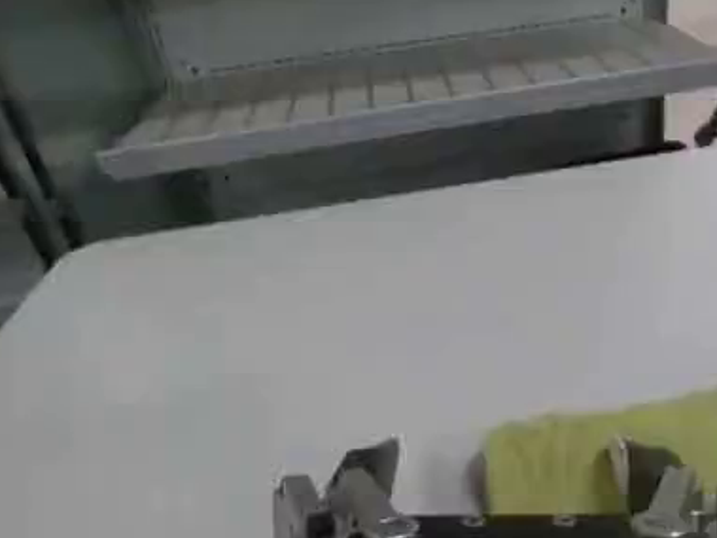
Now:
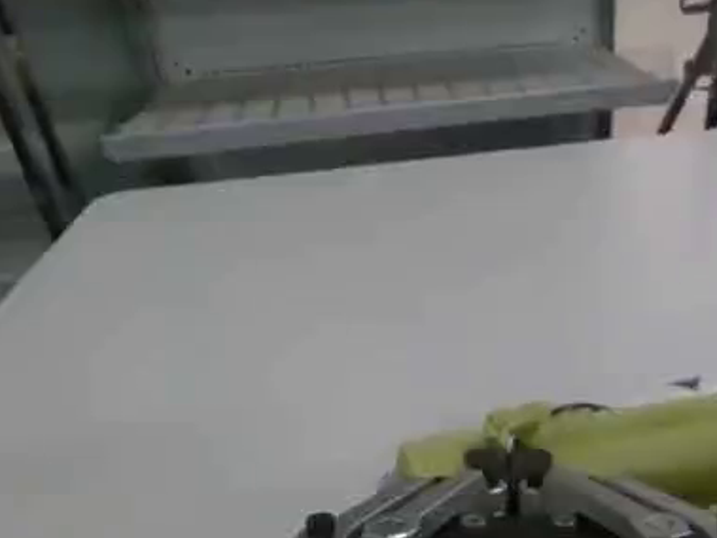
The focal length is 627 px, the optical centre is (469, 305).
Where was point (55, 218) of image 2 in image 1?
[46, 239]
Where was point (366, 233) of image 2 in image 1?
[409, 303]
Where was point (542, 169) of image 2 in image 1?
[631, 191]
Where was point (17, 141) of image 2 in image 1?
out of view
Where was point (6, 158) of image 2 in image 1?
out of view
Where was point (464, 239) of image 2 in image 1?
[547, 311]
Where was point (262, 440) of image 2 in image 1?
out of view
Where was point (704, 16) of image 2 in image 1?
out of view
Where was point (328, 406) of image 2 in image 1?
out of view
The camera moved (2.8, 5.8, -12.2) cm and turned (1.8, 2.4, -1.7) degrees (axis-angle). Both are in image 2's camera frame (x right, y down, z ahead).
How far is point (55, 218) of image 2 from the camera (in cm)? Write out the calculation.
In image 1: (46, 239)
Lens distortion: small
With the camera's turn undone = (46, 239) rotated by (-1.8, -2.4, 1.7) degrees = (10, 244)
Shift in x = 10 - 55 = -45 px
Pixels from centre = 10 - 469 = -459 px
Depth = (focal length · move right - pixels from centre · move ahead) / shift = (627 · 2.8 - (-459) · (-12.2)) / (-45) = (1755.6 - 5599.8) / (-45) = -3844.2 / (-45) = 85.4 cm
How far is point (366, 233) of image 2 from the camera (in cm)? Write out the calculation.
In image 1: (409, 303)
Lens distortion: small
With the camera's turn undone = (409, 303) rotated by (-1.8, -2.4, 1.7) degrees = (382, 321)
Shift in y = 321 - 233 = 88 px
Pixels from centre = 321 - 305 = 16 px
Depth = (focal length · move down - pixels from centre · move ahead) / shift = (627 · 5.8 - 16 · (-12.2)) / 88 = (3636.6 - (-195.2)) / 88 = 3831.8 / 88 = 43.5 cm
